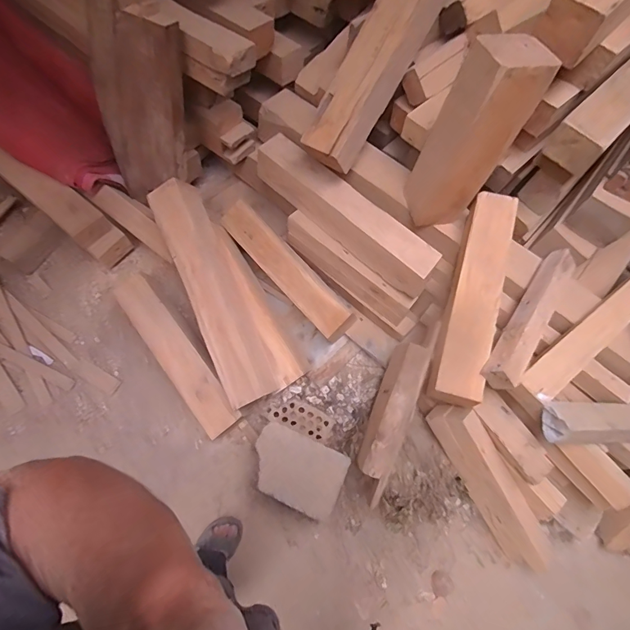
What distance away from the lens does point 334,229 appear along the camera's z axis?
1449mm

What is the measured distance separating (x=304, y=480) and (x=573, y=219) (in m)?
1.194

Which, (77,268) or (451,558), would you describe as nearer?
(451,558)

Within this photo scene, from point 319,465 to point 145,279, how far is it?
961 millimetres

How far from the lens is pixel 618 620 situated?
129.9cm

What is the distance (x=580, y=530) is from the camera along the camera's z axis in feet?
4.289

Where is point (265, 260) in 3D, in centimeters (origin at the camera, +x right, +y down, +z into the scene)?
(-18.3, -20.1, 149.6)

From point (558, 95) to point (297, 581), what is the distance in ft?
5.378

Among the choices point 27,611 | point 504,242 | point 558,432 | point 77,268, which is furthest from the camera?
point 77,268

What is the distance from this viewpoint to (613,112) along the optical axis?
108.0cm

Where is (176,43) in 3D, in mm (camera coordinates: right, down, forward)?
(-428, -838, 1258)

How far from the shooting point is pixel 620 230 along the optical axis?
1.264 m

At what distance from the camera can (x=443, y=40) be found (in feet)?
4.728

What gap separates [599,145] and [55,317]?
1902 millimetres

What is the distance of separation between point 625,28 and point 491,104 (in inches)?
20.36

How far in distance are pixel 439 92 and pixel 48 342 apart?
1674 mm

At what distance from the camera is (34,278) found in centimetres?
169.0

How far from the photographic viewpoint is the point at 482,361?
1097 millimetres

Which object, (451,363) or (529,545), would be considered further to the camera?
(529,545)

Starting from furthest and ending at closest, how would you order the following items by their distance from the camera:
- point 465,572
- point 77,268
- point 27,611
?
1. point 77,268
2. point 465,572
3. point 27,611

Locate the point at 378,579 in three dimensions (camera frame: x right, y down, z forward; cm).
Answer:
(19.9, 82.9, 127.9)

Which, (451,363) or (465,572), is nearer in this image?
(451,363)

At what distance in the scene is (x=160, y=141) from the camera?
58.56 inches
